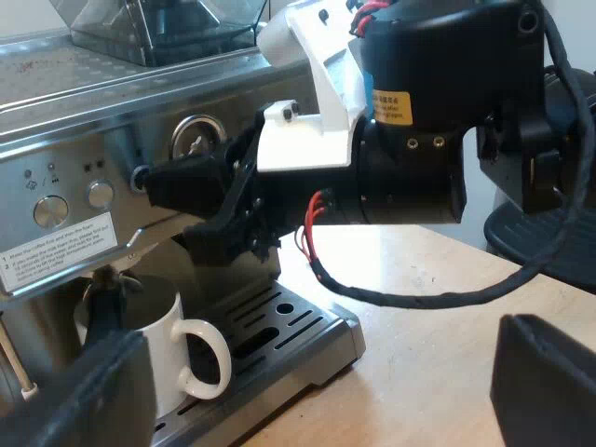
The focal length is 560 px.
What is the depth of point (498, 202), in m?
1.456
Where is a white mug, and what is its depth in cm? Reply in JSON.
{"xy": [154, 309], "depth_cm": 44.2}
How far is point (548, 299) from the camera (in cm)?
69.0
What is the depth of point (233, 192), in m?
0.280
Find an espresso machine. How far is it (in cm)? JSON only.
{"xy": [150, 83], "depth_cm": 36.0}
